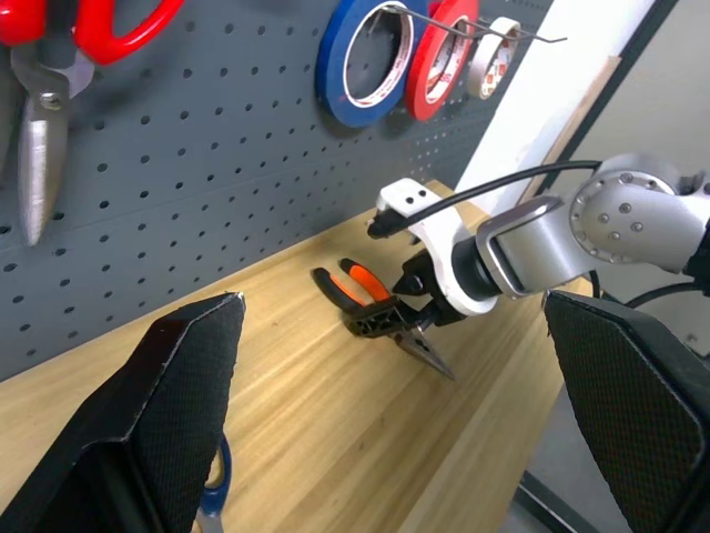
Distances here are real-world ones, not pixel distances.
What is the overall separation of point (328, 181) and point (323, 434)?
0.772 ft

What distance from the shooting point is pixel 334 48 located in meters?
0.298

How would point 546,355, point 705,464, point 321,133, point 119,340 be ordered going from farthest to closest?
point 546,355 → point 321,133 → point 119,340 → point 705,464

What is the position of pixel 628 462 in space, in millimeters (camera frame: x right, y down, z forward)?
(46, 32, 72)

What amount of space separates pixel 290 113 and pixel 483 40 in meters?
0.258

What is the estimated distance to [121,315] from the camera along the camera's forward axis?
316 millimetres

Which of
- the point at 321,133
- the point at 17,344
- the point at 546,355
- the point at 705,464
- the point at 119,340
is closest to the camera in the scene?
the point at 705,464

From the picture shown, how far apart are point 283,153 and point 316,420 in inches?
8.06

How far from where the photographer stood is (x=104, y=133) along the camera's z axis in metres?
0.223

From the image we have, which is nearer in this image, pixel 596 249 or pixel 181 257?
pixel 596 249

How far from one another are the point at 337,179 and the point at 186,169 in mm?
185

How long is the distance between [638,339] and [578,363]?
19mm

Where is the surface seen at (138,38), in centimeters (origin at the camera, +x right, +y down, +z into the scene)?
(-8.2, -8.8, 16.5)

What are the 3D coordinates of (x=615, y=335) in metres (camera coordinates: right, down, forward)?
(0.046, 0.012, 0.076)

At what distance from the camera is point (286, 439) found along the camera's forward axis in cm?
29.8

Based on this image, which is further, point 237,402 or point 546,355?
point 546,355

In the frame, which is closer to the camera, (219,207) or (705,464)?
(705,464)

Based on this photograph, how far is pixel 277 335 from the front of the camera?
35.9 centimetres

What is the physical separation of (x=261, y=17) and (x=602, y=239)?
241mm

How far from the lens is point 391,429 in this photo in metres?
0.330

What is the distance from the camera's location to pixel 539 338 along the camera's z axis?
0.476 m

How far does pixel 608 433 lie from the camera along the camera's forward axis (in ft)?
0.254

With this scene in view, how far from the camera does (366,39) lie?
1.107 ft
